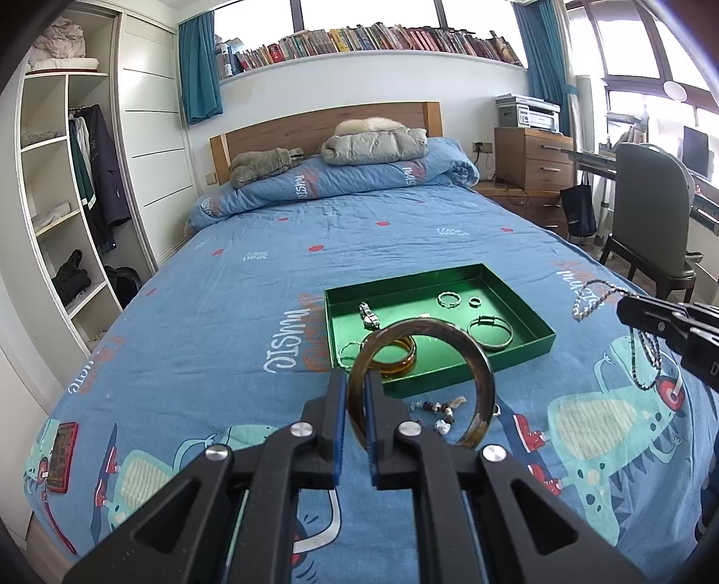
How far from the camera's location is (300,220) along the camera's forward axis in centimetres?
101.5

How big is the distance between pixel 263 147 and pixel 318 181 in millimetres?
673

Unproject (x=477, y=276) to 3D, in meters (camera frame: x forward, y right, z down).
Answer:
(0.489, 0.231, -0.050)

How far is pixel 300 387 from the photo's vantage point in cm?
33.5

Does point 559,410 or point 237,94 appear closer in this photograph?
point 559,410

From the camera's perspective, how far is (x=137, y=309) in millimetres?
615

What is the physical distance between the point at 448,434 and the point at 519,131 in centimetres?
188.9

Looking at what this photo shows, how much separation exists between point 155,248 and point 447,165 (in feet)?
5.399

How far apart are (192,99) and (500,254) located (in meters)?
2.010

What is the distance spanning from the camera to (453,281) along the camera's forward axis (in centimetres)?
48.7

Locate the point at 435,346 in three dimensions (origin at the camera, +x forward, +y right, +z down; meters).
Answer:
(0.364, 0.109, 0.060)

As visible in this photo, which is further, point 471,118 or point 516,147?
point 471,118

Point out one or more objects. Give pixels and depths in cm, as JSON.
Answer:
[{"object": "bed", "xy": [270, 252], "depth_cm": 74.9}]

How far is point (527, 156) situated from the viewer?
133.1cm

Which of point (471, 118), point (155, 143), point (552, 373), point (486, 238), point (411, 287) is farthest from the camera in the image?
point (471, 118)

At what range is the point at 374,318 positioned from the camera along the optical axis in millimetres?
417

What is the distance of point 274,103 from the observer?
4.693 ft

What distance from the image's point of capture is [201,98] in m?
1.254
